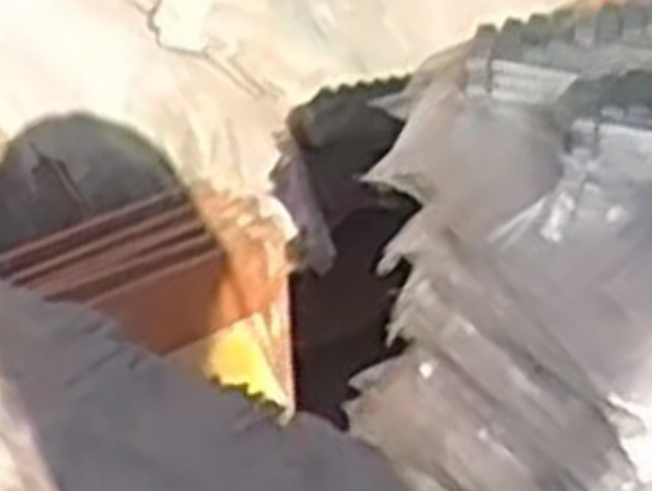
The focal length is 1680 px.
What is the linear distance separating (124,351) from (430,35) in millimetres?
712

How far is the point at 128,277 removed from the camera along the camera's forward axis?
1121mm

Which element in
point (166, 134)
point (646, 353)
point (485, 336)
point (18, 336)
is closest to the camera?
point (18, 336)

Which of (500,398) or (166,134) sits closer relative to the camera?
(500,398)

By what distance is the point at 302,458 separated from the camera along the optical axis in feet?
2.348

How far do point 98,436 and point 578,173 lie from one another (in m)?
0.319

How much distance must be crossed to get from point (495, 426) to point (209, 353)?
0.230 m

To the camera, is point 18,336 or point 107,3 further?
point 107,3

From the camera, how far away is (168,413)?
0.732 meters

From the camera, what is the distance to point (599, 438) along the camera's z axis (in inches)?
35.46

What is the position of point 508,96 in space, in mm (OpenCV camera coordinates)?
(100, -82, 925)

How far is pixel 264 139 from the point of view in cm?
125.0

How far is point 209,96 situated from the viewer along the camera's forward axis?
1.224 meters

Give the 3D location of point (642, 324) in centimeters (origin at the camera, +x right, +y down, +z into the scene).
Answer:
(15.8, 3.9, 85.7)

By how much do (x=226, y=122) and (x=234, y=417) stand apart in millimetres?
520

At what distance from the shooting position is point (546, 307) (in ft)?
2.960

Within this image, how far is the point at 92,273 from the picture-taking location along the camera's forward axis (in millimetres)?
1119

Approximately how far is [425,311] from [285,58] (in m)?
0.353

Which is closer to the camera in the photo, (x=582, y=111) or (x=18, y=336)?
(x=18, y=336)

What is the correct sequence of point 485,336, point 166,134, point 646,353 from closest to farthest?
point 646,353 < point 485,336 < point 166,134

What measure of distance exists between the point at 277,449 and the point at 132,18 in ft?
1.951

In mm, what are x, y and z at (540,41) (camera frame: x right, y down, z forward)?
(121, -115, 951)

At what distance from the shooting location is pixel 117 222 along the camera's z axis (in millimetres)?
1129
